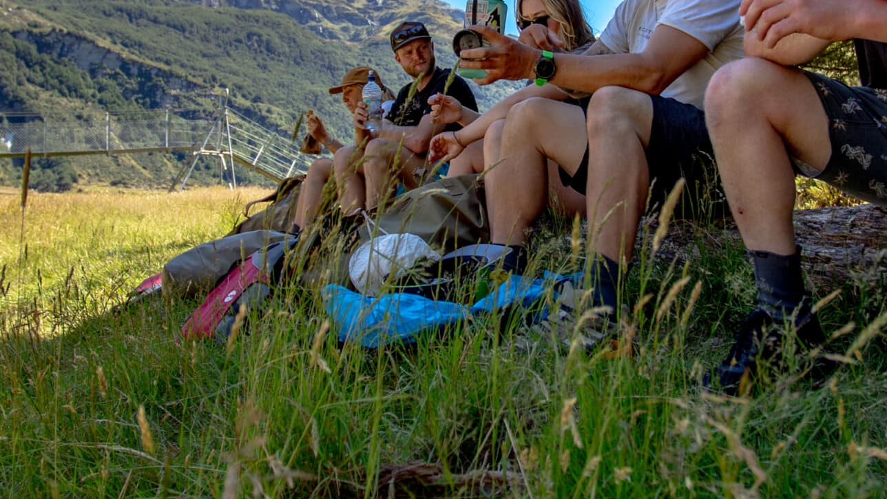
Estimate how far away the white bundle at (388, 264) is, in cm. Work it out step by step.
Edge pixels: (350, 280), (423, 239)
Actual span ~ 26.7 cm
Span in the image = sqrt((423 - 350)**2 + (280 - 239)**2) = 84 px
Focal length ~ 850 px
Depth = focal length * actual span / span in the image = 850 * 26.7 / 84 = 270.2 cm
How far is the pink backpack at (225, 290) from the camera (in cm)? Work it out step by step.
Edge pixels: (265, 258), (185, 339)
Actual span ~ 37.7 cm
Span in the image = sqrt((265 - 185)**2 + (339 - 258)**2) = 114 px
Depth = focal length * actual span / span in the image = 850 * 37.7 / 114 = 281.1 cm
